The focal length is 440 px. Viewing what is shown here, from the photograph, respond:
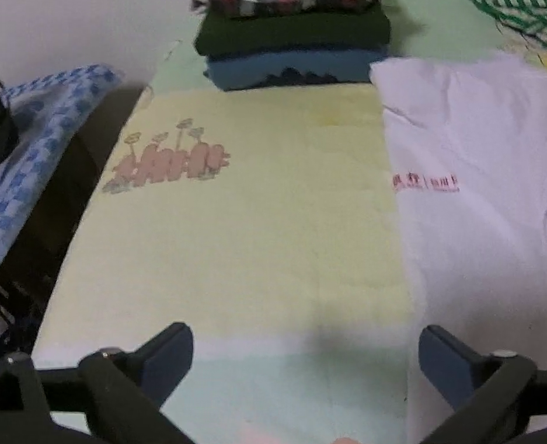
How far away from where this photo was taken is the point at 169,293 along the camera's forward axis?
1.065 feet

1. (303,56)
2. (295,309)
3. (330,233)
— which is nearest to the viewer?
(295,309)

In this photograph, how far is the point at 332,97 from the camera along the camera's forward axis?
1.489 feet

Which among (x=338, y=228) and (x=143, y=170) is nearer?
(x=338, y=228)

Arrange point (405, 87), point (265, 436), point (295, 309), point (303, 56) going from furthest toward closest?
point (303, 56), point (405, 87), point (295, 309), point (265, 436)

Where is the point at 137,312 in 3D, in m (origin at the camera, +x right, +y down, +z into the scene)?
(-0.105, 0.069, 0.318)

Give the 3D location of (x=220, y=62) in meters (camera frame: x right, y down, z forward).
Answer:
(-0.060, -0.175, 0.455)

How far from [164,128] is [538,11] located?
1.686 ft

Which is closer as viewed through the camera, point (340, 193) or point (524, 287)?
point (524, 287)

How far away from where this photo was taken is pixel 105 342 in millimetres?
305

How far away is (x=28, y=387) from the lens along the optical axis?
73mm

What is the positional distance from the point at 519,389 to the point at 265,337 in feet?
0.743

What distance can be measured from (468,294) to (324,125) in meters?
0.223

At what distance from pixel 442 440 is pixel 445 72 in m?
0.399

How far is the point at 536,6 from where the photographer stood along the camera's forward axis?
1.525 feet

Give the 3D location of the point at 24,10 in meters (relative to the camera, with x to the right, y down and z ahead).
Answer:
(-0.460, -0.379, 0.626)

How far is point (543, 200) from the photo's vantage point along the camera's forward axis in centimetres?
29.4

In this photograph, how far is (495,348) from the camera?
249 mm

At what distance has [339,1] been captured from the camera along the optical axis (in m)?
0.384

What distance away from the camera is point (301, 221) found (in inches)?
13.74

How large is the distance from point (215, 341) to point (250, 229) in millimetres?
100

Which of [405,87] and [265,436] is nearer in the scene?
[265,436]

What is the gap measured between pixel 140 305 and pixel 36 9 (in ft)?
2.061
